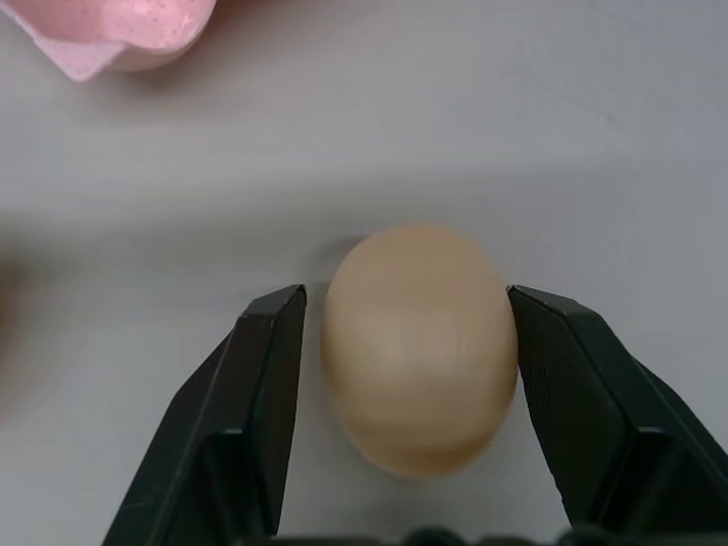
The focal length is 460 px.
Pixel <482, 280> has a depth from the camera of 3.4 inches.
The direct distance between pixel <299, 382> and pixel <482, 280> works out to 1.7 inches.
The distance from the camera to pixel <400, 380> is 3.1 inches.
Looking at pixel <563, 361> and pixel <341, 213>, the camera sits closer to pixel <563, 361>.
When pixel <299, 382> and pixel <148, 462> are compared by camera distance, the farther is pixel <299, 382>.
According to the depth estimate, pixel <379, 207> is 4.6 inches from the camera.
